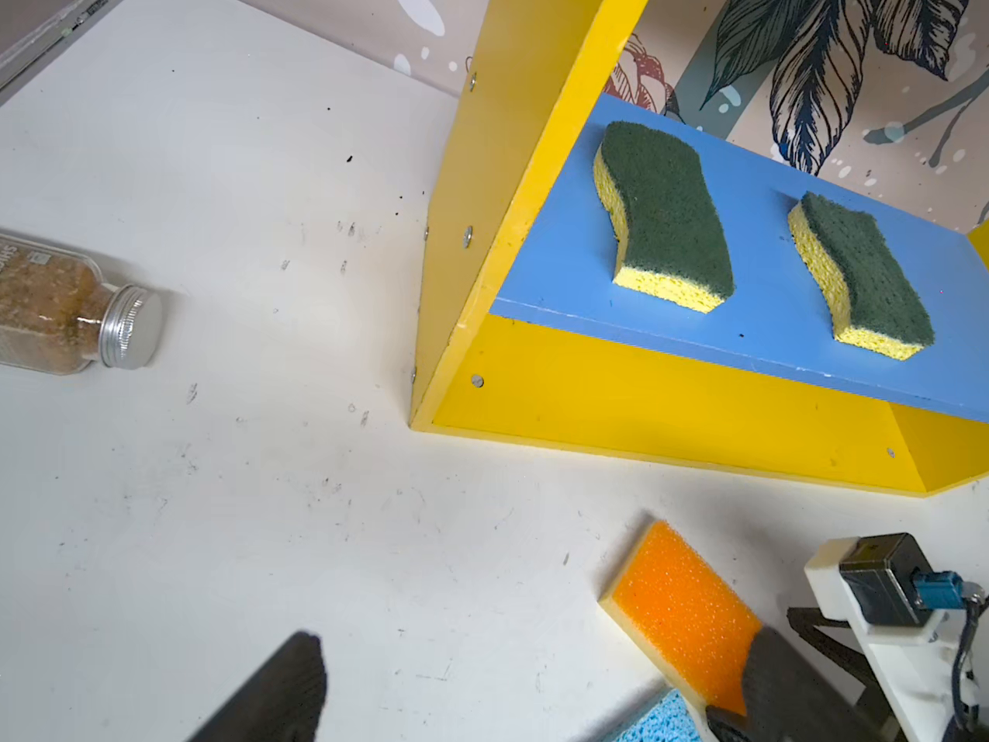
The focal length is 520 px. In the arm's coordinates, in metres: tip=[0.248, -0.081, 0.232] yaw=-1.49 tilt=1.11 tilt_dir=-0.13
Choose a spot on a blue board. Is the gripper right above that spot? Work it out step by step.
Blue board: at (980, 376)
Going straight down, the gripper lands at: (355, 713)
Error right in the picture ≈ 0.399 m
Error up in the picture ≈ 0.192 m
Picture right, in the arm's axes = (cos(yaw), sin(yaw)) = (cos(-1.49), sin(-1.49)) = (0.081, -0.997)
Picture up, in the arm's axes = (-sin(yaw), cos(yaw)) = (0.997, 0.081)
Move = error right × picture right + error up × picture up = 0.399 × (0.081, -0.997) + 0.192 × (0.997, 0.081) = (0.224, -0.382) m
Target = tip + move = (0.248, -0.081) + (0.224, -0.382) = (0.472, -0.463) m
Length of the move = √(0.224² + (-0.382)²) = 0.443 m
Lined up (within 0.02 m)? 0.443 ≥ 0.02, so no
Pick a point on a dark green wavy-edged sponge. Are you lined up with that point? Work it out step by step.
Dark green wavy-edged sponge: at (650, 175)
Going straight down, the gripper lands at: (355, 713)
Error right in the picture ≈ 0.103 m
Error up in the picture ≈ 0.238 m
Picture right, in the arm's axes = (cos(yaw), sin(yaw)) = (cos(-1.49), sin(-1.49)) = (0.081, -0.997)
Picture up, in the arm's axes = (-sin(yaw), cos(yaw)) = (0.997, 0.081)
Move = error right × picture right + error up × picture up = 0.103 × (0.081, -0.997) + 0.238 × (0.997, 0.081) = (0.246, -0.083) m
Target = tip + move = (0.248, -0.081) + (0.246, -0.083) = (0.494, -0.164) m
Length of the move = √(0.246² + (-0.083)²) = 0.260 m
Lined up (within 0.02 m)? 0.260 ≥ 0.02, so no
